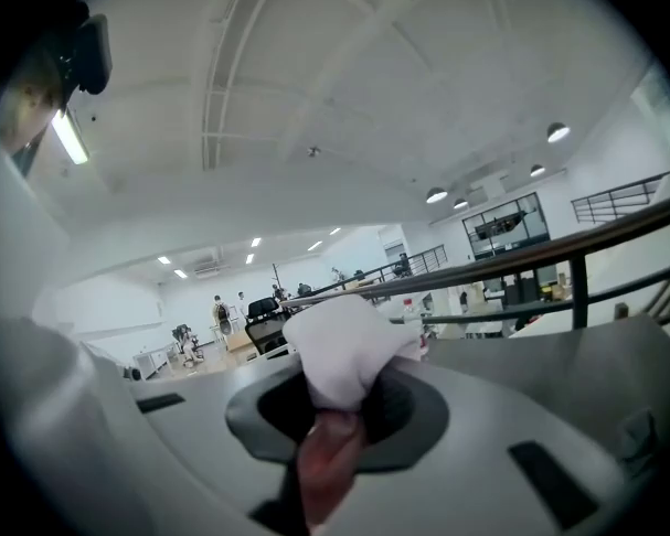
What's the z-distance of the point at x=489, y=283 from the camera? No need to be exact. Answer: about 5.5 metres
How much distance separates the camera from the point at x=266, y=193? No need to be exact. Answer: about 2.7 metres
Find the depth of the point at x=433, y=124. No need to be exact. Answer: about 2.4 metres
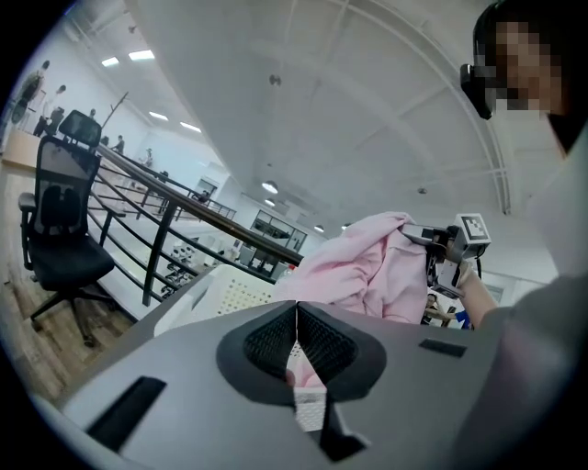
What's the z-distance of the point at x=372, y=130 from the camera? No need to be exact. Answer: about 2.2 metres
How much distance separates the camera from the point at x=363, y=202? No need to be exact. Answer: about 4.5 metres
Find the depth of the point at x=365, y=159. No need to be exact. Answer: about 3.0 metres
